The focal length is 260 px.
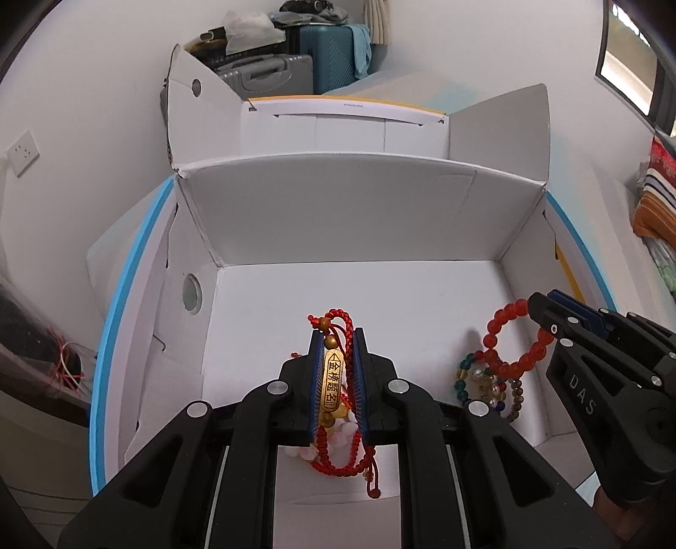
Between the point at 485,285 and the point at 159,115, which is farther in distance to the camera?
the point at 159,115

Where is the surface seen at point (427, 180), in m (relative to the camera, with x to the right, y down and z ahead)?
(0.073, -0.078, 0.188)

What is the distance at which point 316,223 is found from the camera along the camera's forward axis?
0.720 feet

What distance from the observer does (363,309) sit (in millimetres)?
236

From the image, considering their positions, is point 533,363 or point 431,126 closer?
point 533,363

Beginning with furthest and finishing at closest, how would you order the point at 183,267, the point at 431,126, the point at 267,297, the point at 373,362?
1. the point at 431,126
2. the point at 267,297
3. the point at 183,267
4. the point at 373,362

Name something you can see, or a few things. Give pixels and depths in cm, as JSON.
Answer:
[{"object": "open white cardboard box", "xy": [359, 220], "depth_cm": 22.0}, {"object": "gold plate", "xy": [332, 382], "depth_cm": 10.4}]

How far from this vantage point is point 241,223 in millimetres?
210

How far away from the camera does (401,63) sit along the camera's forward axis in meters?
0.88

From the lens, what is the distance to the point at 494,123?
0.819 feet

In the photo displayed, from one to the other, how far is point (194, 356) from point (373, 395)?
6.75 inches

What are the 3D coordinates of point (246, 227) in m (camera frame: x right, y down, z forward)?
(-0.078, -0.043, 0.215)

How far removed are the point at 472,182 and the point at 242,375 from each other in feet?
0.83

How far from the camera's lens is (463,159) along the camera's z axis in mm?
340

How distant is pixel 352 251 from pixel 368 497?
0.724ft

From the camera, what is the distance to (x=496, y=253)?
10.45 inches

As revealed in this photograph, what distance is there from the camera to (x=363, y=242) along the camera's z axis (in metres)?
0.24

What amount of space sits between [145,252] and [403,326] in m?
0.21
